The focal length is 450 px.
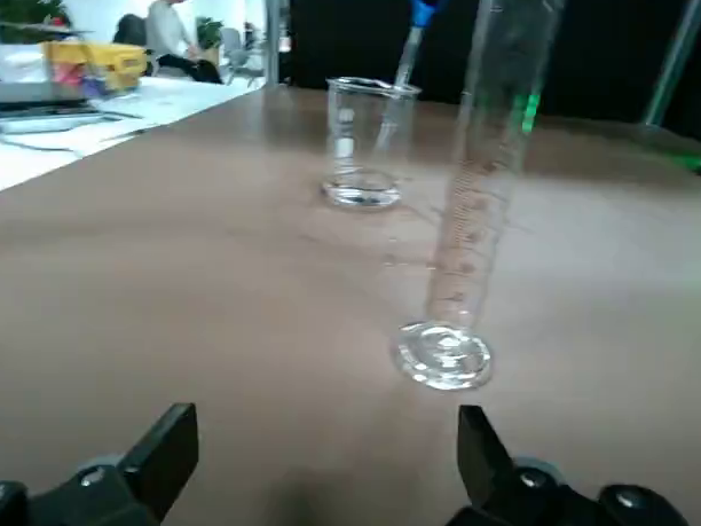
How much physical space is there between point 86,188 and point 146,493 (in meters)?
0.433

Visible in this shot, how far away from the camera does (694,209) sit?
0.573 m

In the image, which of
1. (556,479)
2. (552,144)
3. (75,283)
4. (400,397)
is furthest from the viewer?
(552,144)

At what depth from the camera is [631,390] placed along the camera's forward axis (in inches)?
9.67

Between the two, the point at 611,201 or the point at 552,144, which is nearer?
the point at 611,201

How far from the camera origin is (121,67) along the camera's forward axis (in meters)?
0.959

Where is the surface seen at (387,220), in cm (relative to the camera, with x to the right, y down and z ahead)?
(3.7, -4.2, 44.5)

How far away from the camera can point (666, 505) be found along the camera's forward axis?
0.285ft

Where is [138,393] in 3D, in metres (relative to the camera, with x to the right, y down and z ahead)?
(-0.103, 0.063, 0.215)

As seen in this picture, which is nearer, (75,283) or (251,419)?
(251,419)

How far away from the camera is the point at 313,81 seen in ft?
4.258

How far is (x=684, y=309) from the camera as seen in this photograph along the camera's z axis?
332 mm

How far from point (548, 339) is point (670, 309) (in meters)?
0.125

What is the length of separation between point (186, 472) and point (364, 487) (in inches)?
3.11

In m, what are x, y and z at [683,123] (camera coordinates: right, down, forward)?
(0.920, -0.387, 1.212)

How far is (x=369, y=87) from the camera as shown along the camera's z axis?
44.3 cm

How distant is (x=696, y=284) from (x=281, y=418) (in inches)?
14.70

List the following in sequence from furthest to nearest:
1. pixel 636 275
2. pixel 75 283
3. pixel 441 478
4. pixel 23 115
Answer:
pixel 23 115 → pixel 636 275 → pixel 75 283 → pixel 441 478

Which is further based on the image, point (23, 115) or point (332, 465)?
point (23, 115)

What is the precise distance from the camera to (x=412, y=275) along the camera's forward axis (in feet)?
1.138

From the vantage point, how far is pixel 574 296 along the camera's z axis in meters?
0.338

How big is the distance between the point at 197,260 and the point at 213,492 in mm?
200

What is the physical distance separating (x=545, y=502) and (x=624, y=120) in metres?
1.546
